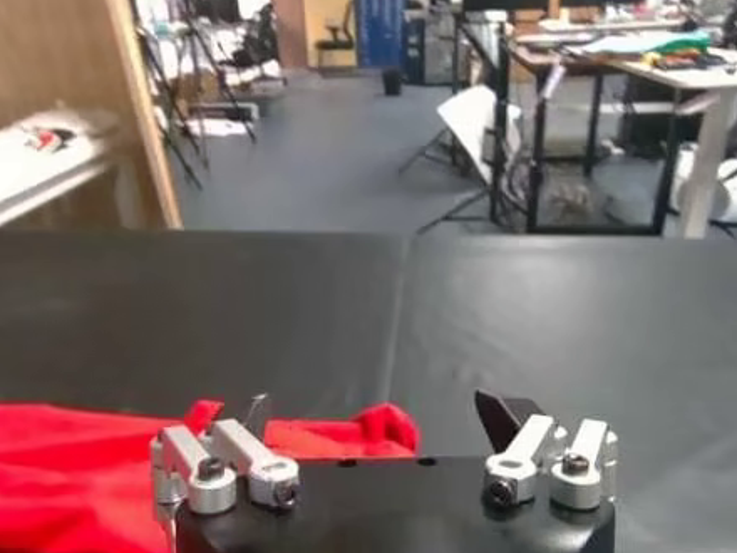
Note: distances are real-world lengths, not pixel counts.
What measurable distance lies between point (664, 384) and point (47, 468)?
0.369 m

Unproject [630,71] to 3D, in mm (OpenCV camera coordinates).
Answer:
(724, -567, 1543)

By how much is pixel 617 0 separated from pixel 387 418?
3.825 m

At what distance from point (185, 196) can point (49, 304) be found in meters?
2.877

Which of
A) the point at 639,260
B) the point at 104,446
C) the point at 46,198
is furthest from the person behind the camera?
the point at 46,198

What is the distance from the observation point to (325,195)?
308.7cm

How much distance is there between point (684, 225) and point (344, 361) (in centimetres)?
145.6

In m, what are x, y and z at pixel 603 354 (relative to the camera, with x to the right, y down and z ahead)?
(0.161, 0.054, 0.383)

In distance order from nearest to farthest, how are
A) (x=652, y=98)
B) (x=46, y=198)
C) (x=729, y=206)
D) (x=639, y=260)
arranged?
(x=639, y=260) < (x=46, y=198) < (x=729, y=206) < (x=652, y=98)

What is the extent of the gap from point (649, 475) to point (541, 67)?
6.350ft

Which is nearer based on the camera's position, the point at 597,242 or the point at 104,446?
the point at 104,446

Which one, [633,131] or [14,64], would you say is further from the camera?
[633,131]

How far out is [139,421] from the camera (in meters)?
0.325

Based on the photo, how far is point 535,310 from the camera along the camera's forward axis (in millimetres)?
437

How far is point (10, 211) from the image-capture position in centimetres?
86.7

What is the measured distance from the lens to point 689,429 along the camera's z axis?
319 millimetres

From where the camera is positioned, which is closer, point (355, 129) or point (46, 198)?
point (46, 198)

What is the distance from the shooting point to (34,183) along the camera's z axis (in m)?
0.902

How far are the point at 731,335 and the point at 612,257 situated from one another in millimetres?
133

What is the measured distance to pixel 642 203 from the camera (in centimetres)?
270.8

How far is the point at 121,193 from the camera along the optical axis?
1217 mm

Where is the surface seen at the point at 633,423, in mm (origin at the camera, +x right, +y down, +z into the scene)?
(155, 86, 327)

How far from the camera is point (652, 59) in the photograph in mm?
1482
